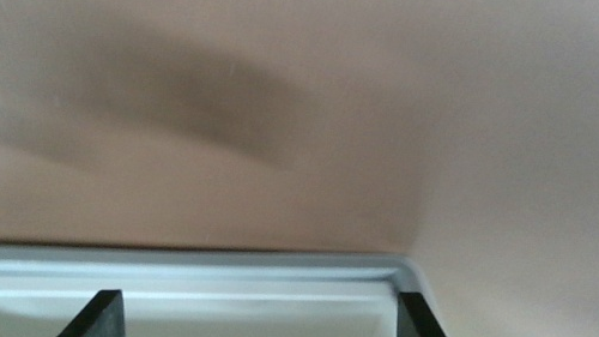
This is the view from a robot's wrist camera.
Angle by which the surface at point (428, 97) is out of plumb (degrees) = 90°
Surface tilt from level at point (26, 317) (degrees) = 2°
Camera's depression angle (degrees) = 51°
